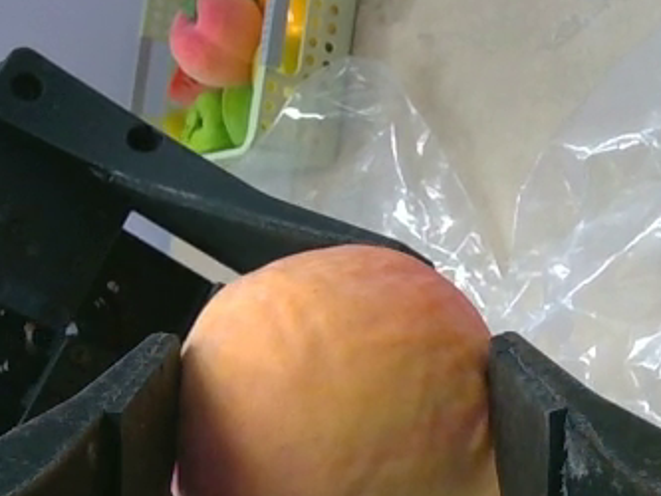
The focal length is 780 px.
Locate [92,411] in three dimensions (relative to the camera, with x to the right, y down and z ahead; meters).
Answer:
(-0.031, 0.021, 0.102)

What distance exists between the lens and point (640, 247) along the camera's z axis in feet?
1.233

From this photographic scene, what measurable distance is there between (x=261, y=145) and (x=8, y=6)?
42.5cm

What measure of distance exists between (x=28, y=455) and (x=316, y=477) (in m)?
0.052

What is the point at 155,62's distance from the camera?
0.810 m

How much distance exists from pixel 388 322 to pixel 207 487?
0.042 metres

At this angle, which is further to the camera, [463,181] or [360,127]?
[360,127]

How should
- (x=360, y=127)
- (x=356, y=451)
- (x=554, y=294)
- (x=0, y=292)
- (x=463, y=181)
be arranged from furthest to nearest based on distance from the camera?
(x=360, y=127), (x=463, y=181), (x=554, y=294), (x=0, y=292), (x=356, y=451)

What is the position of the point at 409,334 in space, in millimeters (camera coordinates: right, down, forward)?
(14, 15, 138)

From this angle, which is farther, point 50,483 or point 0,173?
point 0,173

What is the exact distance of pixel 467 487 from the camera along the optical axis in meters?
0.134

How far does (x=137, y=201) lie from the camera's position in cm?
20.1

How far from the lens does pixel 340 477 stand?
0.126m

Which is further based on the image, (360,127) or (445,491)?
(360,127)

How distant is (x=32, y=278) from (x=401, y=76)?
404 mm

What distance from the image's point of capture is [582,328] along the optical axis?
0.398m

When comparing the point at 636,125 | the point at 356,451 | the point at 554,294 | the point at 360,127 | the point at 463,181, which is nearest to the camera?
the point at 356,451

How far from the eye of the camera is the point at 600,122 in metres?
0.406

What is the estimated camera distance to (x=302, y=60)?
0.587 meters

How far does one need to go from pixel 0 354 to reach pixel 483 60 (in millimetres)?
369

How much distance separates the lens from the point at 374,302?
0.463 ft

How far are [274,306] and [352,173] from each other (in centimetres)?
45.8

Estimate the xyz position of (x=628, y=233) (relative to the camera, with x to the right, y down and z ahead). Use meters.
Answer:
(0.147, -0.007, 0.383)
